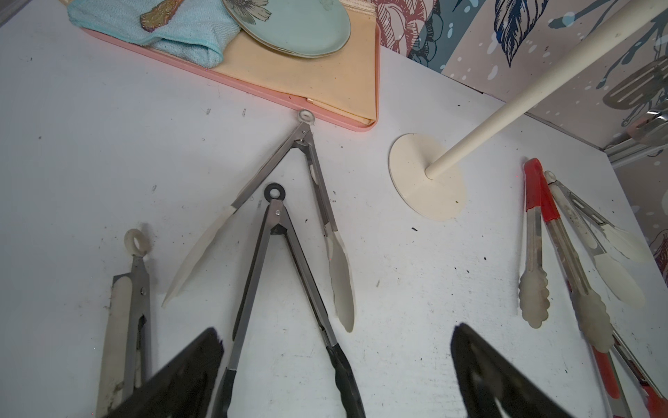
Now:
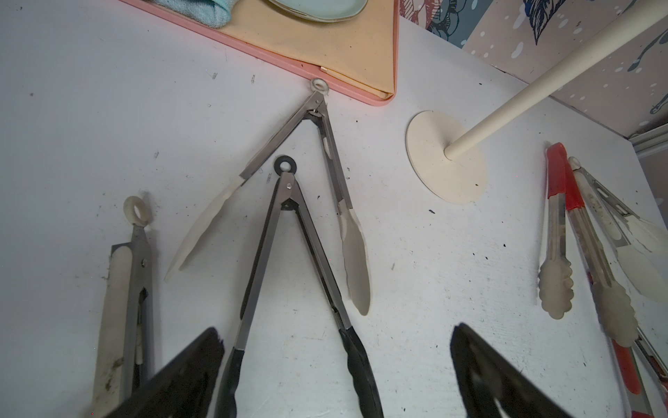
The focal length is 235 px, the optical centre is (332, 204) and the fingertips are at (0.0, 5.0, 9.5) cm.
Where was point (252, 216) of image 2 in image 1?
[243, 241]
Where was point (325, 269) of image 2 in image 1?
[312, 289]
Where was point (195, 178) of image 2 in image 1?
[190, 209]
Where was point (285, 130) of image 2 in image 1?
[274, 159]
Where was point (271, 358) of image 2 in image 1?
[262, 377]
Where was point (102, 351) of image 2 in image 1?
[104, 375]
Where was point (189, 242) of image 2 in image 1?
[184, 269]
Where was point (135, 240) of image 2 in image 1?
[135, 270]
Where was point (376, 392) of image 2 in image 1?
[361, 406]
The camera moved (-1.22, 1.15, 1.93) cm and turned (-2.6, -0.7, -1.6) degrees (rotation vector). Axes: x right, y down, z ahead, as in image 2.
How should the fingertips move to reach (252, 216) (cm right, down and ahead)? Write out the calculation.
Match in image 1: (243, 241)
Lens distortion: small, but non-square pixels can throw off triangulation
Depth ≈ 22.2 cm
Right of the camera = (x - centre x) · depth / focal length = (252 - 332) · 22.2 / 235 = -7.6 cm
Down from the camera = (y - centre y) · depth / focal length = (216 - 204) · 22.2 / 235 = 1.1 cm
Offset = (right, down, depth) - fingertips = (-7.6, 1.1, 22.2) - (0.0, 5.0, 9.5) = (-7.6, -3.9, 12.7) cm
Between the fingers? no
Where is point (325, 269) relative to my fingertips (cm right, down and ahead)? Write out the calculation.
Match in image 1: (312, 289)
Lens distortion: small
With the camera's turn undone = (312, 289) rotated by (2.6, 0.7, 1.6) degrees = (313, 277)
Parallax in x = 313 - 325 = -12 px
Pixels from centre = 313 - 332 = -19 px
Depth = (focal length · move right - pixels from centre · move ahead) / parallax = (235 · (-1.22) - (-19) · 1.93) / (-12) = (-286.7 - (-36.67)) / (-12) = -250.03 / (-12) = 20.8 cm
Right of the camera ≈ -0.6 cm
Down from the camera ≈ 5.4 cm
Offset = (right, down, depth) - fingertips = (-0.6, 5.4, 20.8) - (0.0, 5.0, 9.5) = (-0.6, 0.4, 11.3) cm
Between the fingers? no
